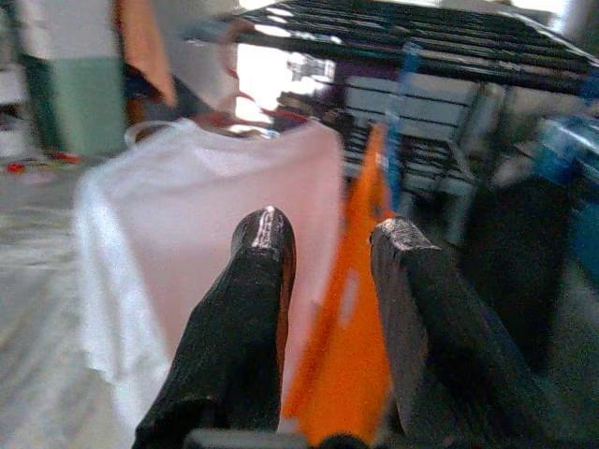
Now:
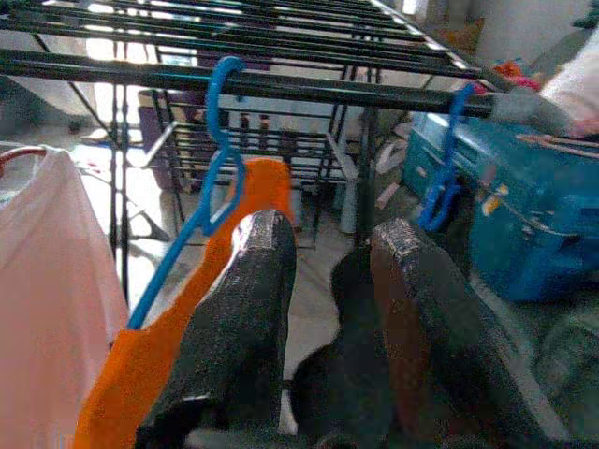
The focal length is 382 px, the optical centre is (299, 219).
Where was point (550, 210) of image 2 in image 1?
out of view
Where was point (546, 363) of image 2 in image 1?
out of view
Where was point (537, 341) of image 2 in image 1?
out of view
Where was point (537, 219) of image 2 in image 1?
out of view
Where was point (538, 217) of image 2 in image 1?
out of view
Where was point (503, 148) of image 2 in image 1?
out of view
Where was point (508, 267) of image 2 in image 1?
out of view
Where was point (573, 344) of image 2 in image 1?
out of view
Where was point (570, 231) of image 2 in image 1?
out of view
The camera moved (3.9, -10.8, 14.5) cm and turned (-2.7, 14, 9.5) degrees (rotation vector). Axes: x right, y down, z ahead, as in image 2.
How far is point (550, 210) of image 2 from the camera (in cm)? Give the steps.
Match in image 1: out of view, so can't triangulate
Estimated depth ≈ 66.1 cm
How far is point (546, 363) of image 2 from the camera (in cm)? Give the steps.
Match in image 1: out of view, so can't triangulate
Estimated depth ≈ 69.7 cm
